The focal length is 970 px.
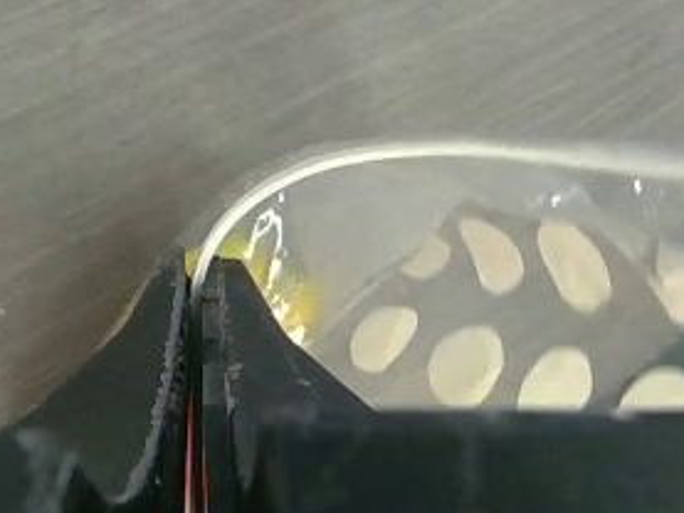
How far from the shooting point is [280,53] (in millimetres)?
381

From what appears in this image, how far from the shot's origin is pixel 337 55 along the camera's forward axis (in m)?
0.397

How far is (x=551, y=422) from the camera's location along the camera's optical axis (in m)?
0.036

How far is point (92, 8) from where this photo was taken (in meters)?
0.336

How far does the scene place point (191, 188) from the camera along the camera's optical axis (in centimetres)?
36.6

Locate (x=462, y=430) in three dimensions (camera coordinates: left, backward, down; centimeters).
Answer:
(-0.4, -3.6, 0.6)

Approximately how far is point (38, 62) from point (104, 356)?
25.2 centimetres

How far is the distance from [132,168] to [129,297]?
0.048 metres

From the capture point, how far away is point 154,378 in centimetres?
9.6

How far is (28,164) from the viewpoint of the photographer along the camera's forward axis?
12.94 inches

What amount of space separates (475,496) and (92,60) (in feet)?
1.073

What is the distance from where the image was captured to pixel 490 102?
446mm

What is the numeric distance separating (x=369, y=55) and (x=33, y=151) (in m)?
0.150

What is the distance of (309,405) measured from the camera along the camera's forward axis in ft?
0.295

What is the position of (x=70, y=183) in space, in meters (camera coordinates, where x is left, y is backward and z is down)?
(0.097, -0.338, -0.026)

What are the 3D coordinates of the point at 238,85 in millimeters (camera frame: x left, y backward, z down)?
(41, -372, -67)
